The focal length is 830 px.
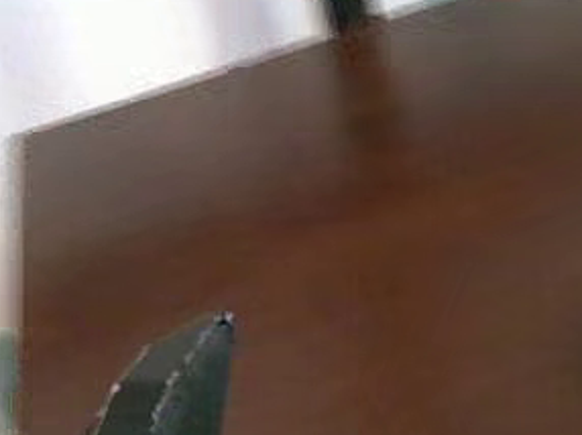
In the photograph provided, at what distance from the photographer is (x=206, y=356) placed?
0.10 meters

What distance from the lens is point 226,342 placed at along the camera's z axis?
108mm

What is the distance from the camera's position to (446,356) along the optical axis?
34.5 centimetres

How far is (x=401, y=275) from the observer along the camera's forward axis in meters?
0.40

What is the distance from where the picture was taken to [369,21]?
74.6 cm
